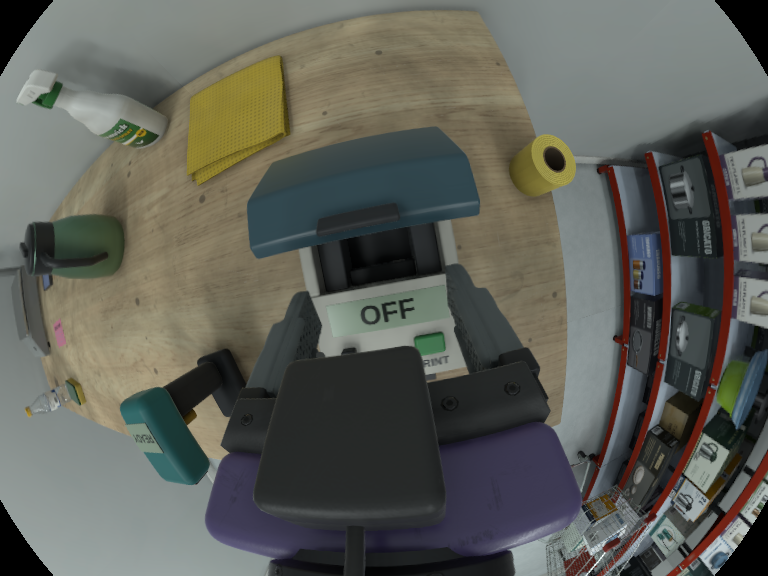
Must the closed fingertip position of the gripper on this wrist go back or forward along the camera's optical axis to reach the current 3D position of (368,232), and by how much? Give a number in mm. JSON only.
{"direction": "back", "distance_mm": 26}

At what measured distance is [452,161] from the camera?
0.123 metres

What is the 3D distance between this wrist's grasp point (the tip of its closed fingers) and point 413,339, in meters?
0.075

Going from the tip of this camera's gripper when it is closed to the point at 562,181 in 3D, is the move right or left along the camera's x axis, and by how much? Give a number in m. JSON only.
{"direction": "right", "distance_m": 0.179}

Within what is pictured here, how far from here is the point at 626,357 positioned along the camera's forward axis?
1024mm

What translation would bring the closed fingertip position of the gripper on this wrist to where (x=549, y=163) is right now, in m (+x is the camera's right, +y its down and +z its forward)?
(0.185, -0.143, 0.070)

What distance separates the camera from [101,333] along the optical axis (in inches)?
12.70

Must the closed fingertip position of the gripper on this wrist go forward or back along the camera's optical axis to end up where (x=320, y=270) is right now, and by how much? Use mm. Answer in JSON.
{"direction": "forward", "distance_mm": 72}

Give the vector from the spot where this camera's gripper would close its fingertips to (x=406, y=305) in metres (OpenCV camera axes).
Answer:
(0.021, 0.009, 0.055)

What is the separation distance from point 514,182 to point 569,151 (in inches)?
2.99

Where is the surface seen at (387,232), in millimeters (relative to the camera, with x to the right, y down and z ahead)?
(4, -57, 265)

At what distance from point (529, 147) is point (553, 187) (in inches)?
1.84

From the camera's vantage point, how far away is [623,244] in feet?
3.219

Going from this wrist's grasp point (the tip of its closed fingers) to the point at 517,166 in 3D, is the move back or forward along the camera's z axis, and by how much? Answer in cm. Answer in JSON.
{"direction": "forward", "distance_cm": 8.0}

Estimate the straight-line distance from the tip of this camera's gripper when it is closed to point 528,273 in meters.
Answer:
0.207

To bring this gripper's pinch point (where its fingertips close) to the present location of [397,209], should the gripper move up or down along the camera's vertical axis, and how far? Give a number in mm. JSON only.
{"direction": "up", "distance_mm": 42}

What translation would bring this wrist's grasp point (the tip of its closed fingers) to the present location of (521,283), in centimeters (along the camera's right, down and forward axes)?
(16.1, -1.1, 11.8)

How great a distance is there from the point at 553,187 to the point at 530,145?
0.158 ft

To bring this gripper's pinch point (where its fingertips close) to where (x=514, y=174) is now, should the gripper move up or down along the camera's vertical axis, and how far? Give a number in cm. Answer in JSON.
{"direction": "up", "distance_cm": 13.2}

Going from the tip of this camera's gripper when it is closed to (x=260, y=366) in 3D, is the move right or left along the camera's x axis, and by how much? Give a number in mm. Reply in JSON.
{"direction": "left", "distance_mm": 50}
